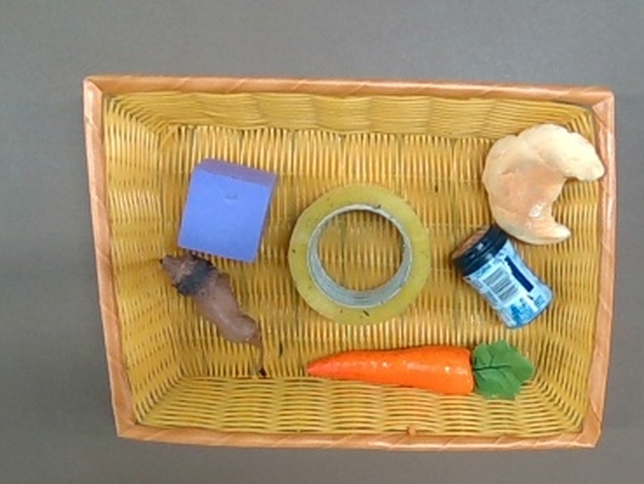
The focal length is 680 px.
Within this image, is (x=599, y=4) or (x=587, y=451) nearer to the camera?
(x=599, y=4)

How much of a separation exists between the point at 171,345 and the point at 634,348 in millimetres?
406

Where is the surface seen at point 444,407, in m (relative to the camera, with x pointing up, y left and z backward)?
(-0.139, -0.103, -0.555)

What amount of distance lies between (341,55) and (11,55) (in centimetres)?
27.1

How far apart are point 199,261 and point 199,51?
0.580 ft

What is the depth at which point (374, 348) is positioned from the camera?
0.587 metres

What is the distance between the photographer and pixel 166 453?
61.8 centimetres

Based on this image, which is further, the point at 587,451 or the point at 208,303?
the point at 587,451

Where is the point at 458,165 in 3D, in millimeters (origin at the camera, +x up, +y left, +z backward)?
(64, -115, -563)

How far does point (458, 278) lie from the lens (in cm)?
57.5

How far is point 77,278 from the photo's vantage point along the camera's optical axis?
606mm

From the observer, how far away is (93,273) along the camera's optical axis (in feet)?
1.982

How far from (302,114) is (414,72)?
0.336 ft

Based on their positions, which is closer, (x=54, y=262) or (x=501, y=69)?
(x=501, y=69)

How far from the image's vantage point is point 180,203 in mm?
582

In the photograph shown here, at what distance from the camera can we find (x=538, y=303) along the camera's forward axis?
1.736 ft

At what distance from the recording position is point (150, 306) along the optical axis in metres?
0.572

